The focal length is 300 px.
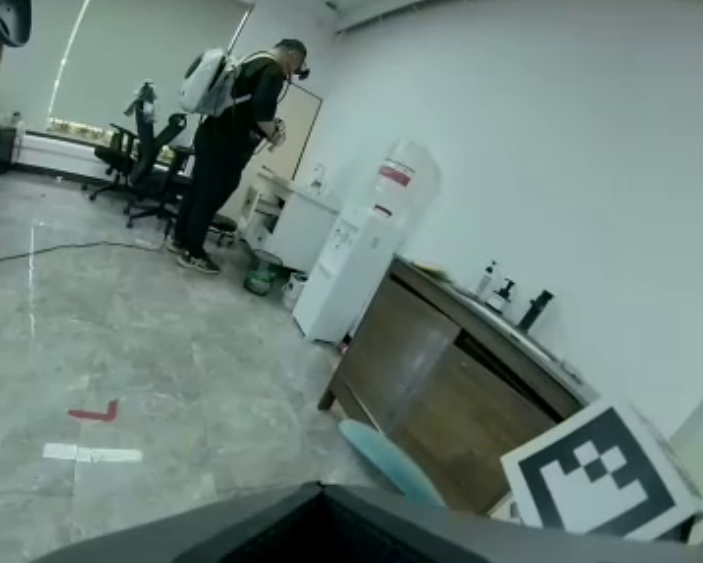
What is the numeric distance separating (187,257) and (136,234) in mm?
597

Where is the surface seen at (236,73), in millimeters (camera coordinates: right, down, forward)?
(-655, -1297, 1596)

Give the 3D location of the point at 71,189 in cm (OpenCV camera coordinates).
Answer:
(-282.5, -110.2, 231.6)

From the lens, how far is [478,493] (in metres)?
0.66

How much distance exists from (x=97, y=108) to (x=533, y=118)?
13.234ft

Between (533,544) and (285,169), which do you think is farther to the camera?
(285,169)

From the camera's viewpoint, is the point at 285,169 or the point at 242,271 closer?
the point at 242,271

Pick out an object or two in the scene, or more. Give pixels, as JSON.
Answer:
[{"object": "handle", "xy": [381, 456]}, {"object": "white water dispenser", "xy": [362, 244]}]

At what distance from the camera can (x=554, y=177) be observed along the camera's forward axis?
1193 millimetres

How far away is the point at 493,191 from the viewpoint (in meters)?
1.42

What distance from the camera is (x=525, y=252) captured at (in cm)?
123.2

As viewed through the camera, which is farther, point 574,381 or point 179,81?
point 179,81

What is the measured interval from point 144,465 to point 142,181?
235.3cm

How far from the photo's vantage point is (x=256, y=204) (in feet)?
6.90

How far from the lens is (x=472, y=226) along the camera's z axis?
147.5 centimetres

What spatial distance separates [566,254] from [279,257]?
187.0 centimetres

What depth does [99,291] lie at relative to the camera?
1.23 metres

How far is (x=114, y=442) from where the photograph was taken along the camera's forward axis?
0.64m
